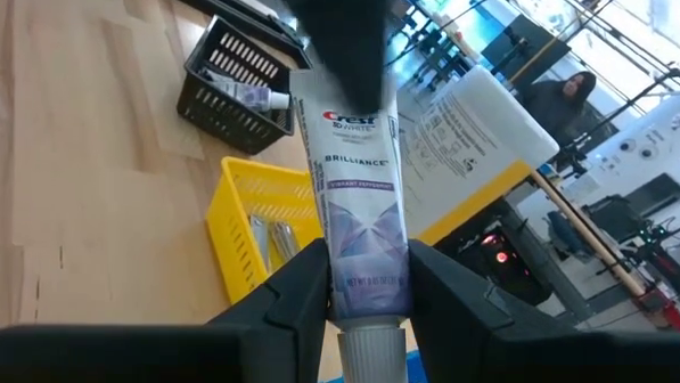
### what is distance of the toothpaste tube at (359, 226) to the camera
9.6 cm

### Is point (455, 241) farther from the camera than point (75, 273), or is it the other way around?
point (455, 241)

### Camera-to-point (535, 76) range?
314.1 cm

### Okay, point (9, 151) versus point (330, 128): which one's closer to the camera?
point (330, 128)

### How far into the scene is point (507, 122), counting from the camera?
29.6 cm

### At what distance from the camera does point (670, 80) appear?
287.4 cm

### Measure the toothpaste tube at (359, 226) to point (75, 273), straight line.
18.8 cm

